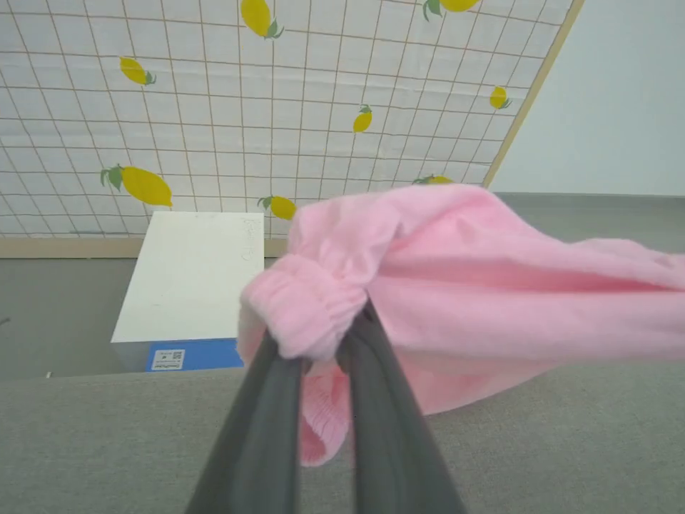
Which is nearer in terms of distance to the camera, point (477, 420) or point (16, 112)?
point (477, 420)

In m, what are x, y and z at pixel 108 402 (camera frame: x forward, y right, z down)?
(0.233, -0.165, 0.103)

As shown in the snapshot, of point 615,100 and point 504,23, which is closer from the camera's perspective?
point 504,23

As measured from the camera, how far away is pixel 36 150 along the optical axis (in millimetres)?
493

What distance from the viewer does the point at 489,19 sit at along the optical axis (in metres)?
0.49

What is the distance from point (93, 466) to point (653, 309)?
11.59 inches

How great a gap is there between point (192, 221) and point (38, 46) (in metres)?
0.33

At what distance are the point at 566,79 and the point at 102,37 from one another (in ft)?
2.82

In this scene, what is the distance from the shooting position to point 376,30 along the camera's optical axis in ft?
1.54

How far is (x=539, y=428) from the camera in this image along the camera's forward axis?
0.875 ft

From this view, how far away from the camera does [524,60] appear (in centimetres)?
53.9

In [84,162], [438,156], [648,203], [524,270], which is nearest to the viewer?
[524,270]

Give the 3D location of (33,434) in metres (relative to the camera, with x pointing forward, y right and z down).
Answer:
(0.206, -0.200, 0.116)

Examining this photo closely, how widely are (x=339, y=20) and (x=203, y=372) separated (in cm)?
45.6

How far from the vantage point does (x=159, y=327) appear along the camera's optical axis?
0.48 m

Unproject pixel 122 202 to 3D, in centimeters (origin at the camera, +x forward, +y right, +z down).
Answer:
(59.2, -39.6, -9.8)

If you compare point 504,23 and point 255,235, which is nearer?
point 504,23

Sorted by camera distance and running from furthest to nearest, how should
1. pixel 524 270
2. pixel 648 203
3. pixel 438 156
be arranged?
pixel 648 203, pixel 438 156, pixel 524 270

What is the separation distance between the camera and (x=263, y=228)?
0.65 m

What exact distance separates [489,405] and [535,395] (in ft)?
0.14

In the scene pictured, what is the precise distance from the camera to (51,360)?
1.766ft

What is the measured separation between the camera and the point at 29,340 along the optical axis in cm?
55.4

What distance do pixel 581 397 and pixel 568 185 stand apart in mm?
886
